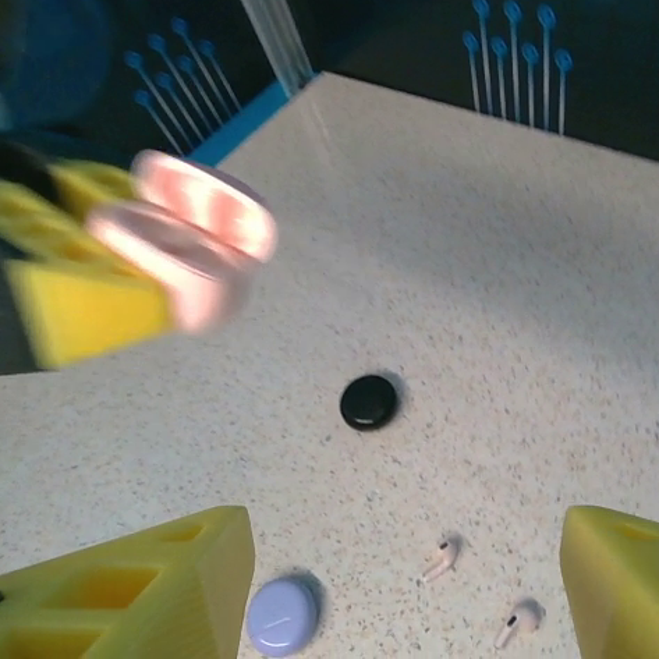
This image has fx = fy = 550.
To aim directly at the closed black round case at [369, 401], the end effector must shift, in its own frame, down.
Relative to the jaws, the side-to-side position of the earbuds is 3 cm to the right.
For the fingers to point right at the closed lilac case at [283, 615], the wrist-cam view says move down.
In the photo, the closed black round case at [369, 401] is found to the left of the gripper.
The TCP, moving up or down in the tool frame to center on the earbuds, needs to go 24 cm down.
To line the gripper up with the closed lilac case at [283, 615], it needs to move 8 cm to the left.
